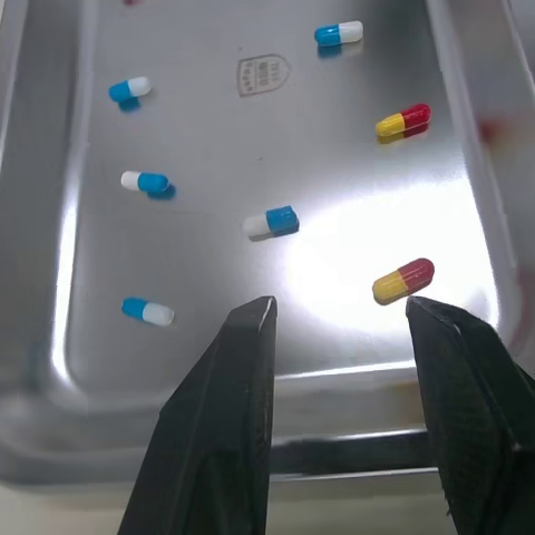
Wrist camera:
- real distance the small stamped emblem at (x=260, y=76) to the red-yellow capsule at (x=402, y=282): 109 mm
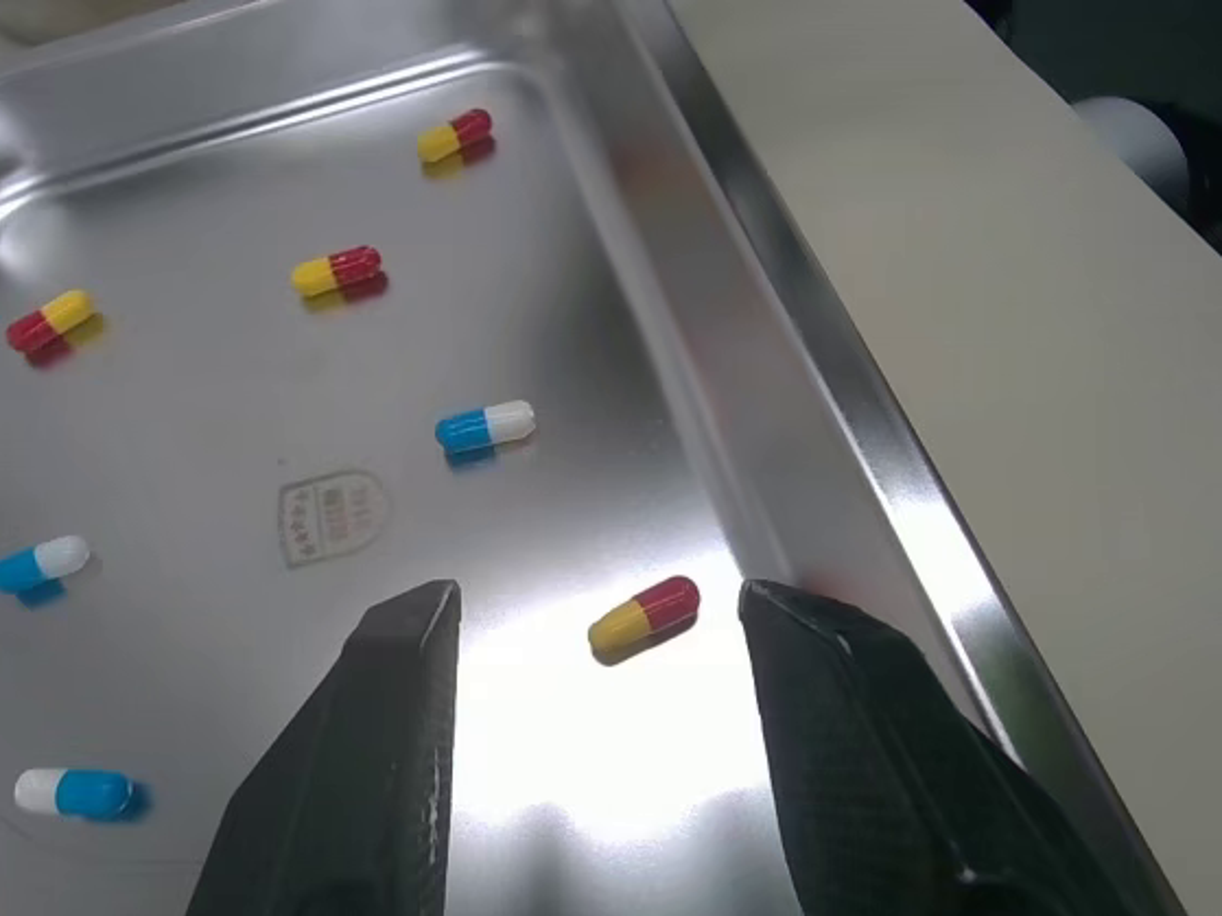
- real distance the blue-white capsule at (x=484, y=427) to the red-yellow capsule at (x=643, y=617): 50 mm
